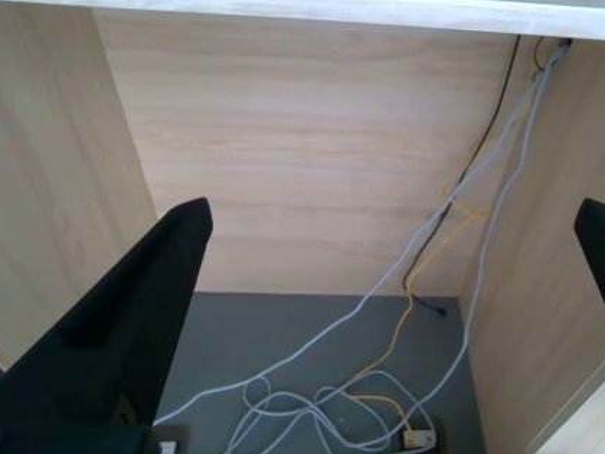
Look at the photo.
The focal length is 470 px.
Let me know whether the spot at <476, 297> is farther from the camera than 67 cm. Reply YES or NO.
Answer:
YES
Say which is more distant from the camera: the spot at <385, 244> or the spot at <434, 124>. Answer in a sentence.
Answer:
Of the spot at <385, 244> and the spot at <434, 124>, the one sitting further away is the spot at <385, 244>.
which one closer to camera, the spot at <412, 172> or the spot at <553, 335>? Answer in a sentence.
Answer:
Between the spot at <412, 172> and the spot at <553, 335>, the one more in the foreground is the spot at <553, 335>.
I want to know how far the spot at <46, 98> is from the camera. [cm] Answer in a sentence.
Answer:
From the look of it, the spot at <46, 98> is 71.1 cm from the camera.
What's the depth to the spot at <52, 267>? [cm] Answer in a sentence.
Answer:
The estimated depth of the spot at <52, 267> from the camera is 69.2 cm.
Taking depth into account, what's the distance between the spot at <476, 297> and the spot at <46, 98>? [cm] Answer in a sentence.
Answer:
Measured in 3D, the distance from the spot at <476, 297> to the spot at <46, 98> is 98.2 cm.
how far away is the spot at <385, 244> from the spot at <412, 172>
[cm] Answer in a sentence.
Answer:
A straight line from the spot at <412, 172> to the spot at <385, 244> would be 23.9 cm long.
